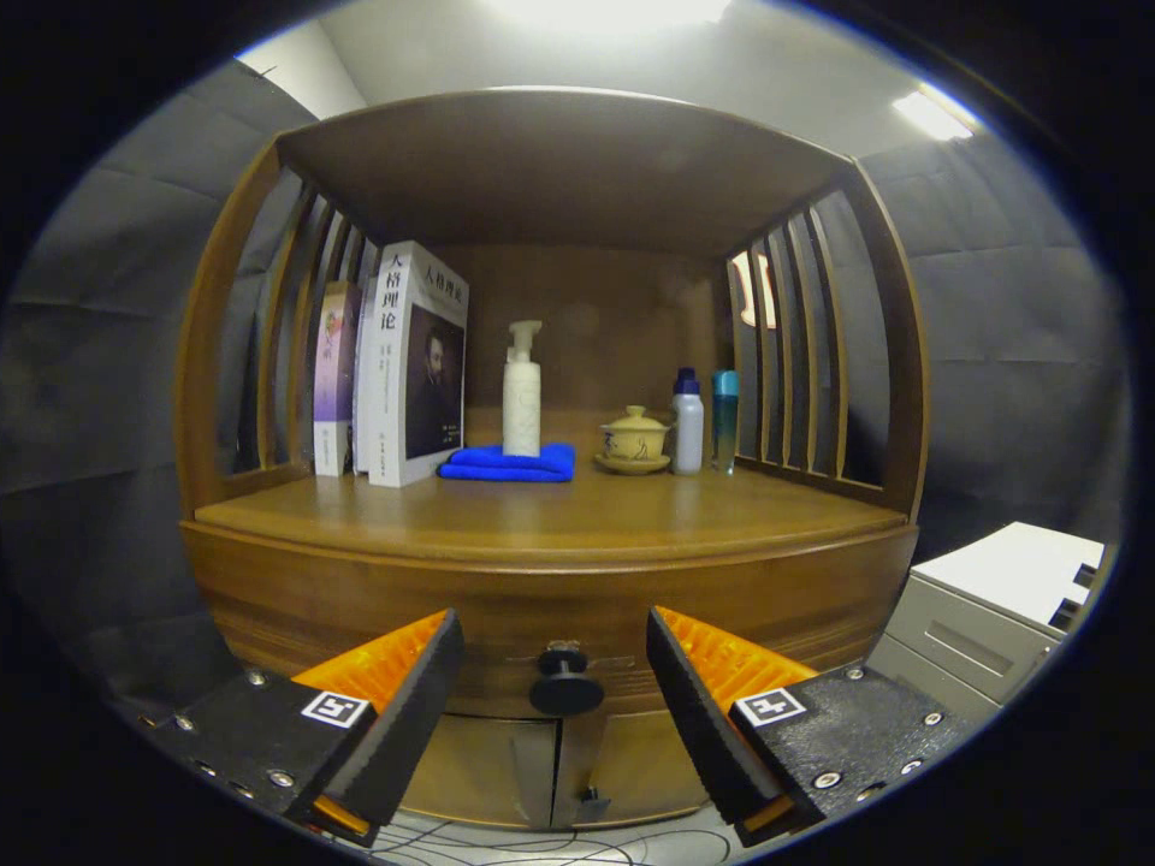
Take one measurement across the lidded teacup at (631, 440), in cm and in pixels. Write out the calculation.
True size ≈ 7.2 cm
Endpoints: (603, 440), (667, 440)
Apparent size = 667 - 603 = 64 px
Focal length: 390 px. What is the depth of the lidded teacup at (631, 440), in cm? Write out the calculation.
Distance = focal length × true size / apparent size = 390 × 7.2 / 64 = 43.9 cm
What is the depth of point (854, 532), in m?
0.207
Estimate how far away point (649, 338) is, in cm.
53.5
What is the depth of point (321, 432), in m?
0.362
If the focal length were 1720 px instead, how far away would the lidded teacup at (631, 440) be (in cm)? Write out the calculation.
Distance = focal length × true size / apparent size = 1720 × 7.2 / 64 = 193.5 cm
